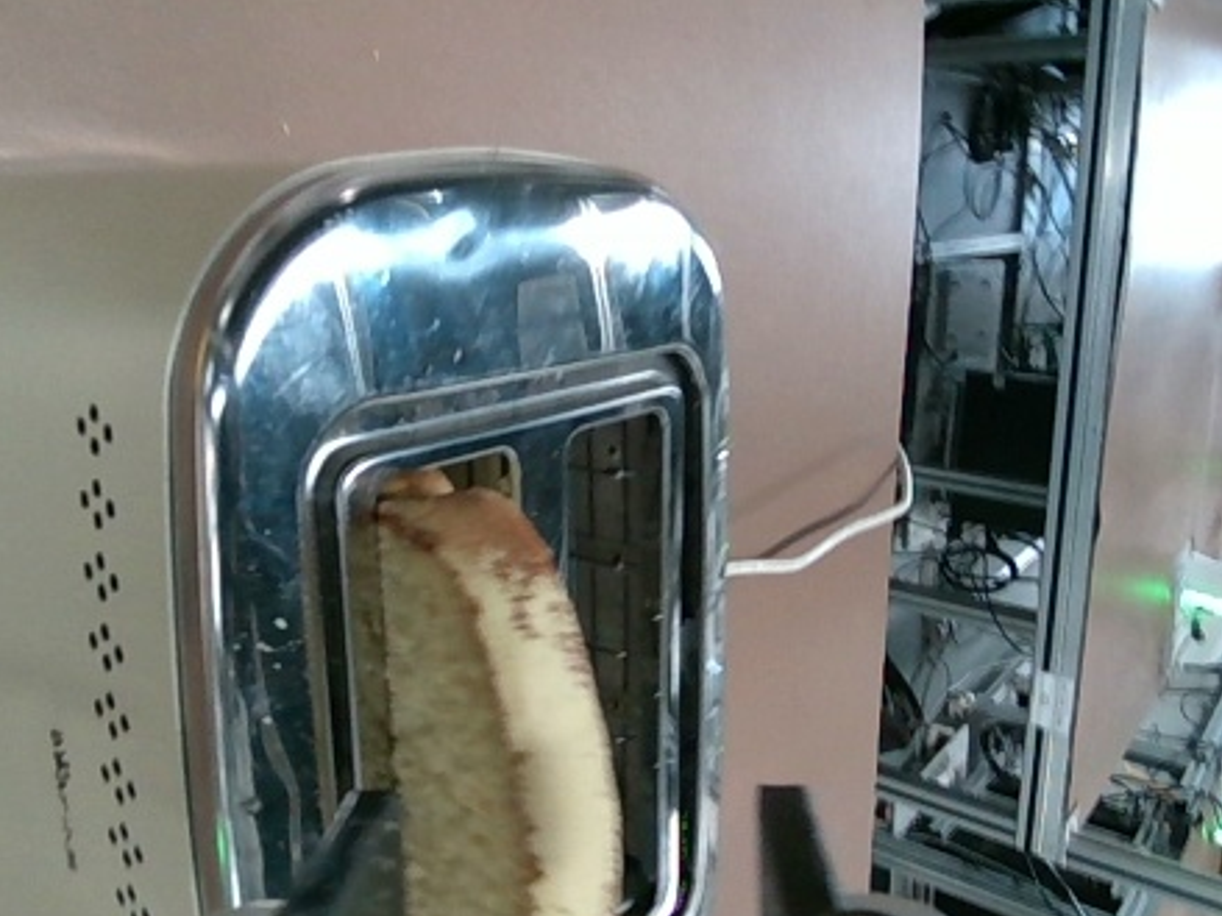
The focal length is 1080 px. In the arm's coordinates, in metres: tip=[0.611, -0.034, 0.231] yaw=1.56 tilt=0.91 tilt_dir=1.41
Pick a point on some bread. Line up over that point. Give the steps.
Bread: pixel (485, 747)
Spot straight below the gripper: (500, 799)
Offset right in the picture: about 0.002 m
Offset up in the picture: about 0.007 m
Picture right, in the arm's axes = (cos(yaw), sin(yaw)) = (cos(1.56), sin(1.56)) = (0.011, 1.000)
Picture up, in the arm's axes = (-sin(yaw), cos(yaw)) = (-1.000, 0.011)
Move = offset right * picture right + offset up * picture up = 0.002 * (0.011, 1.000) + 0.007 * (-1.000, 0.011) = (-0.007, 0.002) m
Target = tip + move = (0.611, -0.034) + (-0.007, 0.002) = (0.604, -0.032) m
Distance to move = sqrt((-0.007)^2 + 0.002^2) = 0.007 m
Lined up before moving (within 0.02 m)? 0.007 < 0.02, so yes
